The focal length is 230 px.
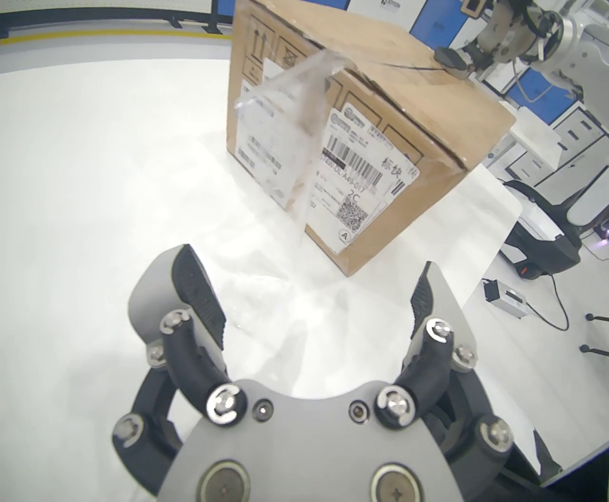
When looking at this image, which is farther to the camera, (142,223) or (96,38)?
(96,38)

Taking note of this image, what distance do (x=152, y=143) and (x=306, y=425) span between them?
1.109 feet

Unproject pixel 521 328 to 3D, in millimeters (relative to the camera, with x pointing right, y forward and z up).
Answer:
(1272, 1294, -467)

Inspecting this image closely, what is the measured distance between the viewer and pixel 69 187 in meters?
0.209

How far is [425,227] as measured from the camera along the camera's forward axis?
0.369 meters

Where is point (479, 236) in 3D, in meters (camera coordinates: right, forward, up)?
(0.313, 0.412, 0.026)

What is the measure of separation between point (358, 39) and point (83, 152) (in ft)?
1.010

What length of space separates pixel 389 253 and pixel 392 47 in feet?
0.797

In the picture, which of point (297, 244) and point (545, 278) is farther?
point (545, 278)

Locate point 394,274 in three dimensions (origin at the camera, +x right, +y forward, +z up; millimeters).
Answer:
(109, 295, -30)

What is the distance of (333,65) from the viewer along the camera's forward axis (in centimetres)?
15.4

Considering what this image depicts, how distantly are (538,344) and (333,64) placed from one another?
1.918 meters

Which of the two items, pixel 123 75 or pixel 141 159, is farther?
pixel 123 75

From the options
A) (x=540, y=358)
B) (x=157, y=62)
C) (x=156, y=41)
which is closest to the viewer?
(x=157, y=62)

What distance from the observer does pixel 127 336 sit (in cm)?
17.0

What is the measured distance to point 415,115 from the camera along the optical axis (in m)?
0.143

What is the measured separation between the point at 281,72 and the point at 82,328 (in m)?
0.257

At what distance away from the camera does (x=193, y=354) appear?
0.071 metres

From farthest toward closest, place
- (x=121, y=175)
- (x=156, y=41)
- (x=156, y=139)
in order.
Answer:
(x=156, y=41)
(x=156, y=139)
(x=121, y=175)

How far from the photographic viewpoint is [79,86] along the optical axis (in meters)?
0.273

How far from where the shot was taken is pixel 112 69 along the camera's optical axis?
308 millimetres

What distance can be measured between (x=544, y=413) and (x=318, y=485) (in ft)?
5.955

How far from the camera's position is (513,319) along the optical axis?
4.274 ft
